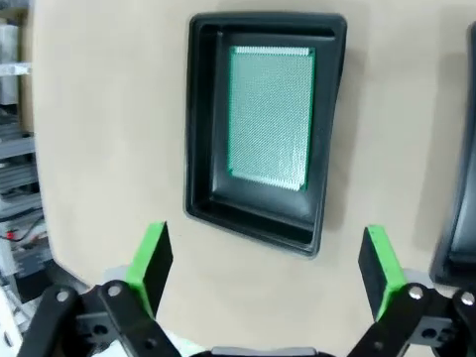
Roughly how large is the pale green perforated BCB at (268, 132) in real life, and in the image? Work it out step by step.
True span ≈ 12.0 cm
Opposite edges: (267, 182), (272, 47)
Span in pixels = sqrt((272 - 267)^2 + (182 - 47)^2) = 135 px
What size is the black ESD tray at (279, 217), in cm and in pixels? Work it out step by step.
True span ≈ 18.9 cm
Opposite edges: (256, 239), (268, 11)
Span in pixels = sqrt((268 - 256)^2 + (239 - 11)^2) = 228 px
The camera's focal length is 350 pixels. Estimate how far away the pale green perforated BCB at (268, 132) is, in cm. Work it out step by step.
Distance from the camera = focal length * true span / span in pixels = 350 * 12.0 / 135 = 31.1 cm
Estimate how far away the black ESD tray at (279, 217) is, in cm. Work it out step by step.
Distance from the camera = focal length * true span / span in pixels = 350 * 18.9 / 228 = 29.0 cm
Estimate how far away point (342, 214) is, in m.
0.288
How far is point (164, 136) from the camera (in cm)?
37.1
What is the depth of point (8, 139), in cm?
153.9
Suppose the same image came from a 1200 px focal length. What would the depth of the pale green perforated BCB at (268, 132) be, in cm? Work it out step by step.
Distance from the camera = focal length * true span / span in pixels = 1200 * 12.0 / 135 = 106.7 cm
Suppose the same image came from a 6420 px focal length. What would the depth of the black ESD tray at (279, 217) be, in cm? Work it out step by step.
Distance from the camera = focal length * true span / span in pixels = 6420 * 18.9 / 228 = 532.2 cm
